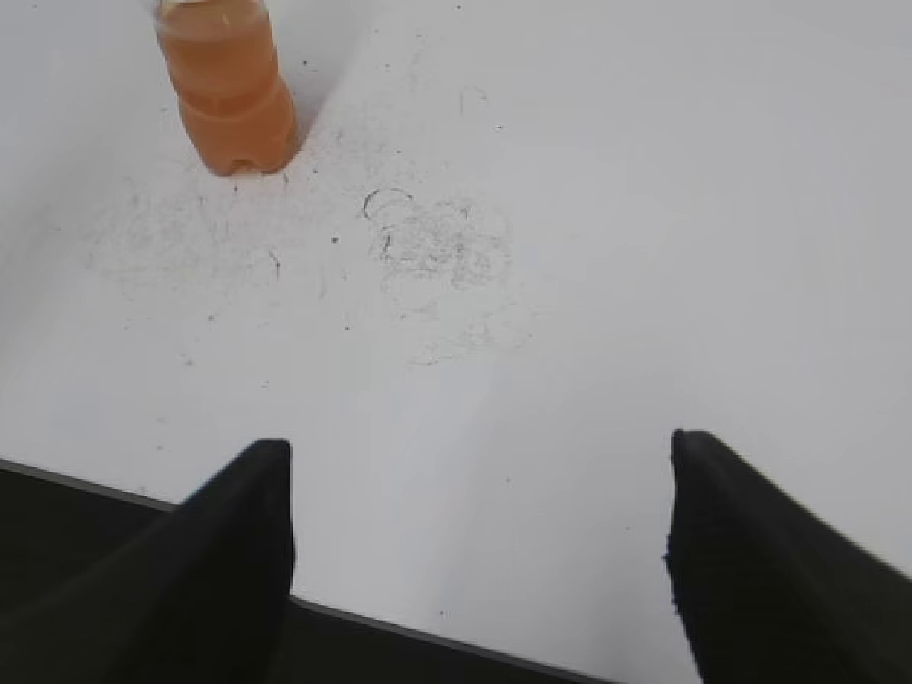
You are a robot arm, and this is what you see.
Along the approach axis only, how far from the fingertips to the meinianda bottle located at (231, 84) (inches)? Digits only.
11.8
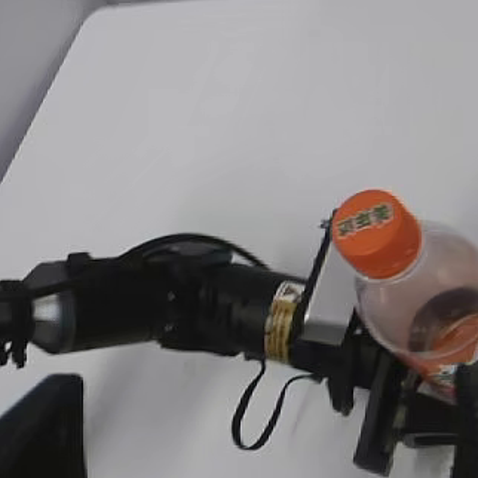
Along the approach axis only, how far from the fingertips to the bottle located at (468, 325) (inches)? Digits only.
6.1
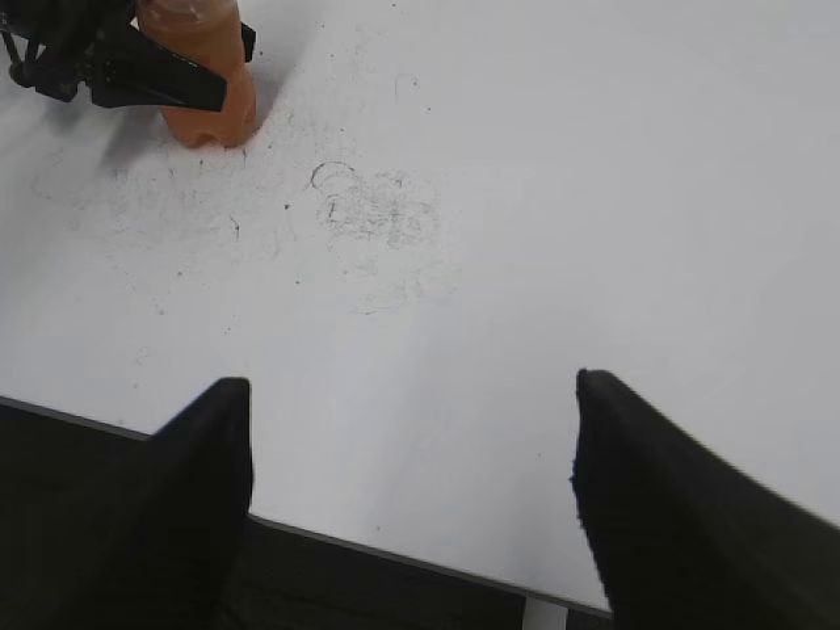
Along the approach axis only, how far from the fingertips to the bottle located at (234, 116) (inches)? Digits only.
12.9
